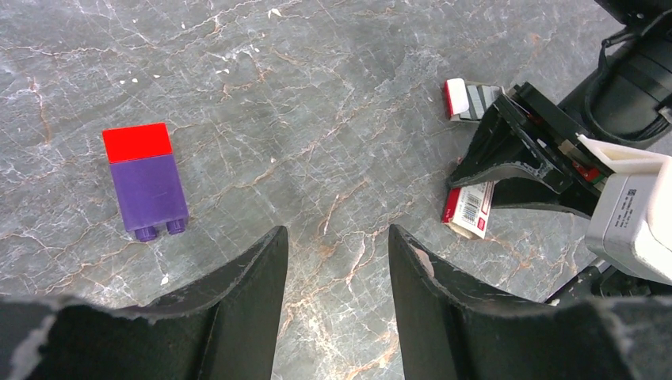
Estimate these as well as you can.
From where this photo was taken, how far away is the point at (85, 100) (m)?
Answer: Roughly 0.211 metres from the viewpoint.
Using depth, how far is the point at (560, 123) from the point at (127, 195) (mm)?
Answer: I'd say 252 millimetres.
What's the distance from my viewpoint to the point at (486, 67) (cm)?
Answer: Close to 37.4 centimetres.
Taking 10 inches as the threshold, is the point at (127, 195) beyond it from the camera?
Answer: No
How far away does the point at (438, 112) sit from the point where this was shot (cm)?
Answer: Its depth is about 33.0 centimetres.
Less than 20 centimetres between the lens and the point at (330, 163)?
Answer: No
